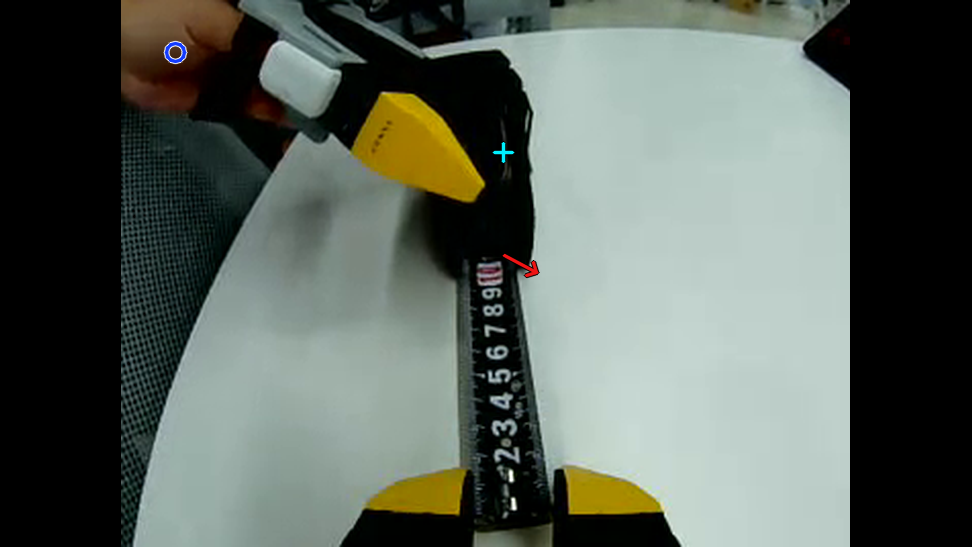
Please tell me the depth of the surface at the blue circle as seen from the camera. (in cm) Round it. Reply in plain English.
It's 15 cm away.
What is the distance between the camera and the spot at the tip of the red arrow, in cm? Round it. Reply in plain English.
Roughly 20 cm.
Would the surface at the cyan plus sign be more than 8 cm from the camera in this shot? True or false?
True
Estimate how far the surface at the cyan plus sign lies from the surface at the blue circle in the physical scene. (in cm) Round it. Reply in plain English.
My estimate is 18 cm.
